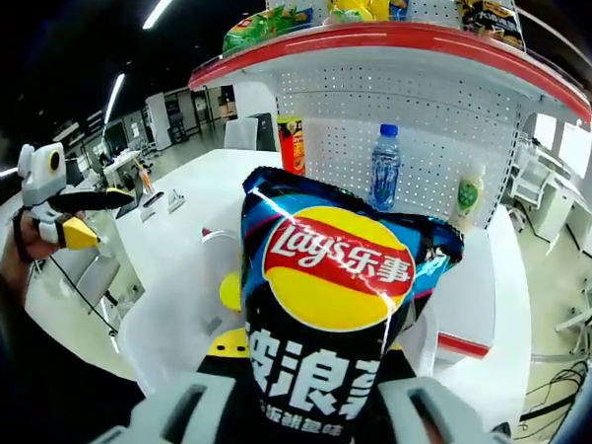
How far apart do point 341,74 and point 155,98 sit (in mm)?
7607

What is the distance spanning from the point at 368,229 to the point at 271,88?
2.143 feet

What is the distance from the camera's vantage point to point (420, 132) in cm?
40.3

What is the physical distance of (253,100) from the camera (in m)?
2.791

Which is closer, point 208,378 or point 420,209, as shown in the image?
point 208,378

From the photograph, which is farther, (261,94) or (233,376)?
(261,94)

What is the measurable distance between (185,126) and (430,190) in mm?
7774

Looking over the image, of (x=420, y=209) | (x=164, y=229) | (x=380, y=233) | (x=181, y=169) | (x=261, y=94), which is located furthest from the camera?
(x=261, y=94)

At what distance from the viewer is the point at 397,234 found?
7.7 cm

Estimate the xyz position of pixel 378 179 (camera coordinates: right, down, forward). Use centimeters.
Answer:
(19.0, -10.0, 44.5)

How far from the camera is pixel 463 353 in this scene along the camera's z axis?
0.640 ft

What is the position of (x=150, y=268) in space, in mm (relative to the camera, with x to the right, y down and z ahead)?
(-567, 174, 643)

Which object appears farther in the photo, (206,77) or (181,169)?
(181,169)

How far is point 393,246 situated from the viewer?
7.1cm

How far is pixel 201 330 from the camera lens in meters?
0.373

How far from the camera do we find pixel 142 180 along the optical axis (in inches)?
46.57

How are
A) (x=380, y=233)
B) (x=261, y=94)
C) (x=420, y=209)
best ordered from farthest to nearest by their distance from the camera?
(x=261, y=94) > (x=420, y=209) > (x=380, y=233)

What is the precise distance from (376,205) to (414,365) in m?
0.384

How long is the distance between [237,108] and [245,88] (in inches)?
16.30

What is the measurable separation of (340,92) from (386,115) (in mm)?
139

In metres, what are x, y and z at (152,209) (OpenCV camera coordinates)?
(-0.874, -0.081, 1.038)

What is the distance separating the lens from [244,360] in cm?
6.7

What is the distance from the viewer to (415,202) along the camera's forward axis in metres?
0.499
